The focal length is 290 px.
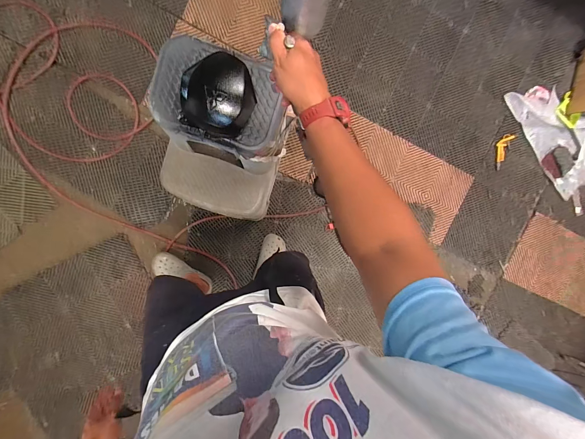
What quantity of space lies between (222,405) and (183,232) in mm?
1150

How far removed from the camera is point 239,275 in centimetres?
140.4

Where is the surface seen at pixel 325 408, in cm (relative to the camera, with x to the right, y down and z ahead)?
(2.6, 15.1, 22.8)

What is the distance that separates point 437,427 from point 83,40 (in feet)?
5.44

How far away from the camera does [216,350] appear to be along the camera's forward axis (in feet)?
1.21

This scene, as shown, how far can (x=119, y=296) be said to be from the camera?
4.381 feet

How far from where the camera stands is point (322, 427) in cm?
21.6

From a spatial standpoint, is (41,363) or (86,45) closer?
(86,45)

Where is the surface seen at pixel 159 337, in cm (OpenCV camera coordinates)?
(-27.8, 24.7, 59.9)

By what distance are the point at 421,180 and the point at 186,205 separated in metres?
1.18

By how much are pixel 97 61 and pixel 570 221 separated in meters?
2.50

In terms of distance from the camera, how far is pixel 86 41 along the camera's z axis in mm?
1198

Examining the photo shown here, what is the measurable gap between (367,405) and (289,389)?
0.07 meters

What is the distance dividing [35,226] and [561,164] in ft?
8.65

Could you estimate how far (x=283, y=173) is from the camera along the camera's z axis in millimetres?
1396

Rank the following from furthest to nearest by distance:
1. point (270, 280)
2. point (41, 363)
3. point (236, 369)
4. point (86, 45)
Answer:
point (41, 363) → point (86, 45) → point (270, 280) → point (236, 369)

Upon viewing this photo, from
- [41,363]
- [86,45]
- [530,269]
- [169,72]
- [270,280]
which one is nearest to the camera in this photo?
[270,280]

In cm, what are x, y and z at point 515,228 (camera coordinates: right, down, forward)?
(121.2, 5.0, 155.3)

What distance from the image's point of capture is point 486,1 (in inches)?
55.33

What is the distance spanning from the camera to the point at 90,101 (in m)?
1.23

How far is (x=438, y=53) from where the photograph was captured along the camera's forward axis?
4.560 feet

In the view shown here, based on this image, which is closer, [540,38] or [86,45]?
[86,45]
